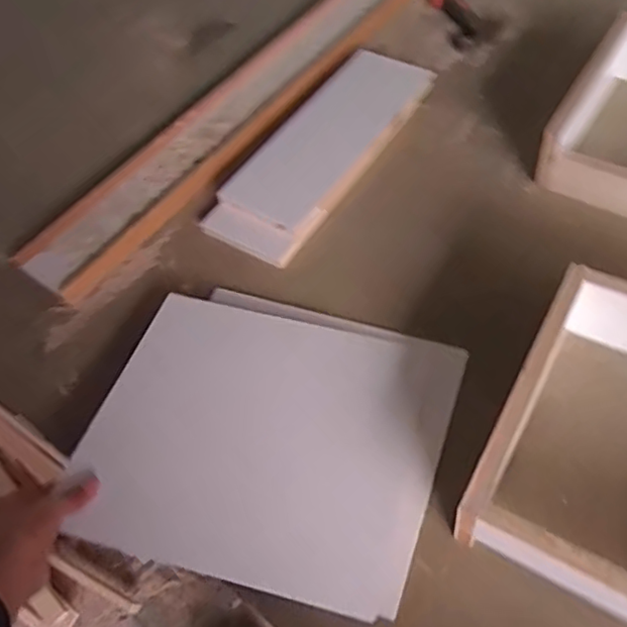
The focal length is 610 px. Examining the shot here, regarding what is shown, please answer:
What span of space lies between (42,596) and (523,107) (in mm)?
1306

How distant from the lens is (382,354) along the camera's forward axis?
700 millimetres

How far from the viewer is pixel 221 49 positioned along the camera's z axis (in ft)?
3.818

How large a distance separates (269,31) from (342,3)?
0.143 metres

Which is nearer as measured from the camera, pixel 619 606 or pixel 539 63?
pixel 619 606

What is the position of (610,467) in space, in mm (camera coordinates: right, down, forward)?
(311, 161, 620)

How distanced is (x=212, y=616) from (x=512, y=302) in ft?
3.150

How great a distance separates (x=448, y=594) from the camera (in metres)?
0.586

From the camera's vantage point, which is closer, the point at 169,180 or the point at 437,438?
the point at 437,438

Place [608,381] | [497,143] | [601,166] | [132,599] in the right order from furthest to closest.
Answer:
[132,599] → [497,143] → [601,166] → [608,381]

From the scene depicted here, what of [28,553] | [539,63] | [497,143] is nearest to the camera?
[28,553]

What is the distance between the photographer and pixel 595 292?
627 millimetres

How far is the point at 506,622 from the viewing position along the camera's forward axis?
0.571 metres

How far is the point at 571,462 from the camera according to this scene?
0.626m

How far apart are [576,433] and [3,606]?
0.557m

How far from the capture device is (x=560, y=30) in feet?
3.350

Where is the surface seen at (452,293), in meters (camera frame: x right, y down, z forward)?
(0.190, -0.028, 0.815)

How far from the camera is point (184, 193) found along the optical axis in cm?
91.4

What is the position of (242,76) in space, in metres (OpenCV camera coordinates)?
(-0.113, -0.385, 0.985)

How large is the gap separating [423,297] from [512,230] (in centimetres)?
15.1

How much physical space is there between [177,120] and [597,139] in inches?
25.56

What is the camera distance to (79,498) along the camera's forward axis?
61.5cm

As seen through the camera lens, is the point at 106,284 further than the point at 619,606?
Yes
